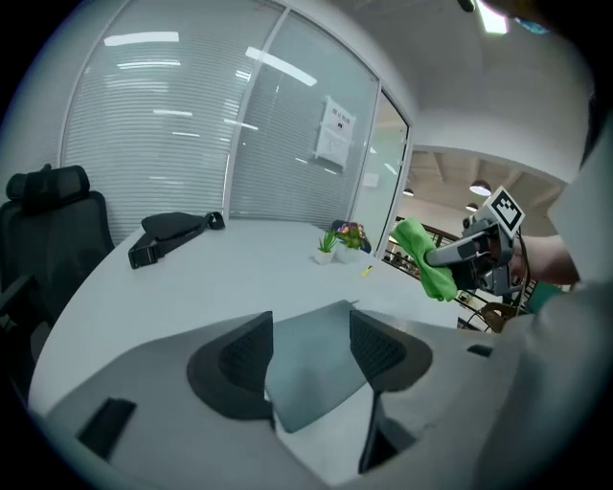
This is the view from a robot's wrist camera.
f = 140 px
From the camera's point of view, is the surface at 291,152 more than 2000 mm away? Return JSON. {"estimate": false}
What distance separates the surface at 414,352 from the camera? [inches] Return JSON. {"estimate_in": 1.5}
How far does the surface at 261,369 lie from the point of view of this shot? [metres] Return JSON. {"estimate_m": 0.071}
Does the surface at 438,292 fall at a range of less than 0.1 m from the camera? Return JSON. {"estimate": false}
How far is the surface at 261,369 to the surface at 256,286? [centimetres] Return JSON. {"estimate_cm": 25.8}
